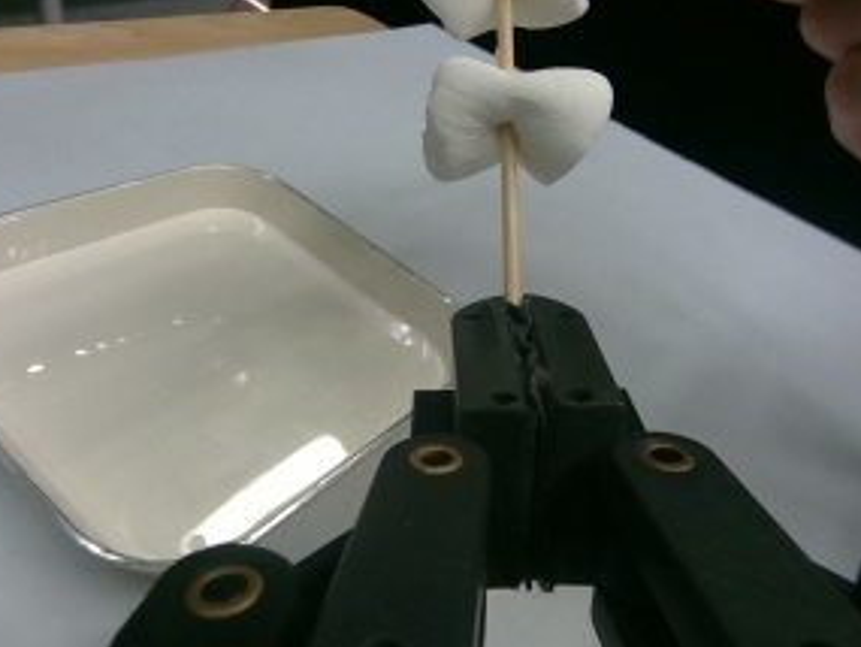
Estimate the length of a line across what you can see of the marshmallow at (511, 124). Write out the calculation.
Physical size ≈ 3.8 cm
Endpoints: (428, 116), (597, 133)
Apparent size = √((597 − 428)² + (133 − 116)²) = 170 px
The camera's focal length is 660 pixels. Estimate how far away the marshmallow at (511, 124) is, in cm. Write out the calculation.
Depth = focal length × physical size / apparent size = 660 × 3.8 / 170 = 14.8 cm
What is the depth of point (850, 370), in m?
0.338
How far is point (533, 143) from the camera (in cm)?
15.0
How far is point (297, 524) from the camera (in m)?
0.189
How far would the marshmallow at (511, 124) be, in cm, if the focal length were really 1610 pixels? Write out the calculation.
Depth = focal length × physical size / apparent size = 1610 × 3.8 / 170 = 36.0 cm
